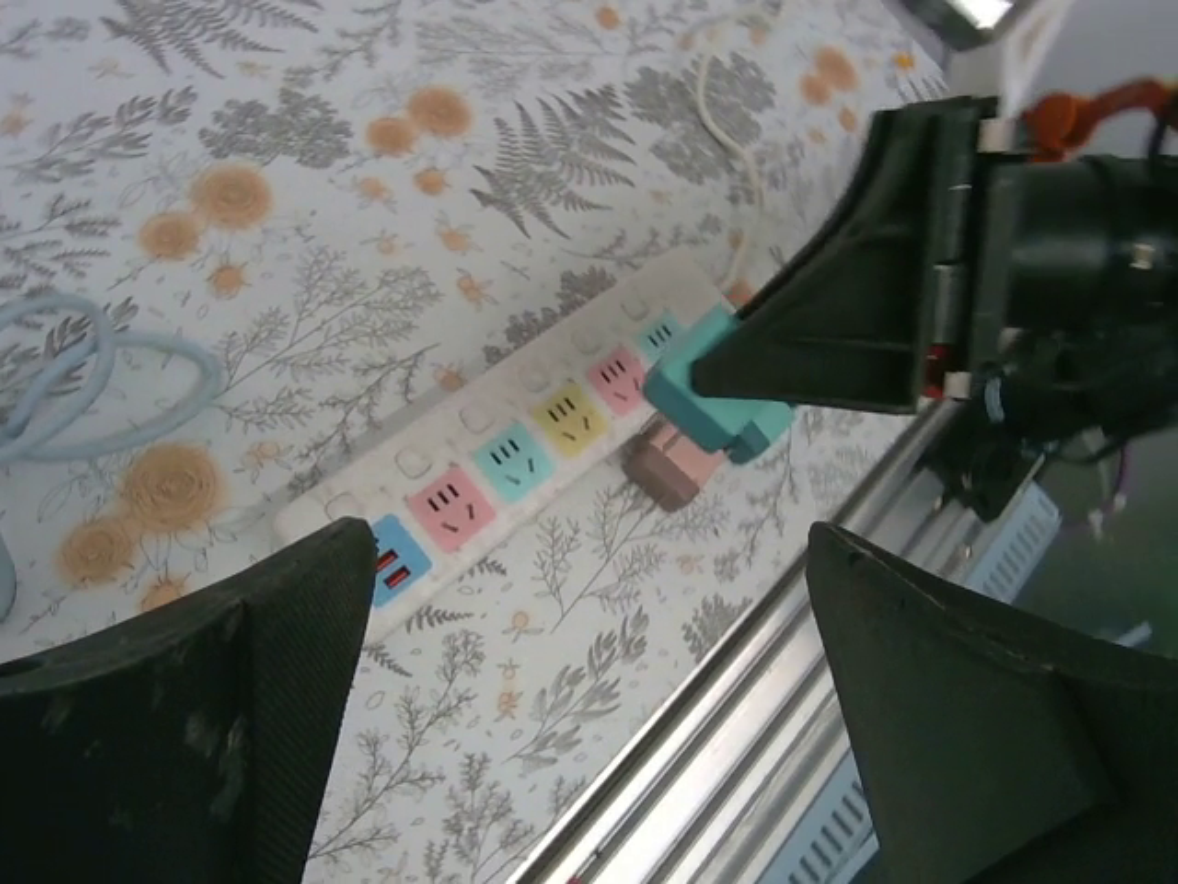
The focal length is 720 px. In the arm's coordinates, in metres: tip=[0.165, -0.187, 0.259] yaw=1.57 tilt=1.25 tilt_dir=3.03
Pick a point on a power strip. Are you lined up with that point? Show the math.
Power strip: at (534, 442)
Going straight down, the gripper lands at: (441, 643)
Error right in the image: about 0.039 m
Error up in the image: about 0.104 m
Image right, in the arm's axes = (cos(yaw), sin(yaw)) = (cos(1.57), sin(1.57)) = (0.001, 1.000)
Image up, in the arm's axes = (-sin(yaw), cos(yaw)) = (-1.000, 0.001)
Move = error right * image right + error up * image up = 0.039 * (0.001, 1.000) + 0.104 * (-1.000, 0.001) = (-0.104, 0.039) m
New position = tip + move = (0.165, -0.187) + (-0.104, 0.039) = (0.061, -0.148) m
Length of the move = sqrt((-0.104)^2 + 0.039^2) = 0.111 m
Lined up (within 0.02 m)? 0.111 >= 0.02, so no
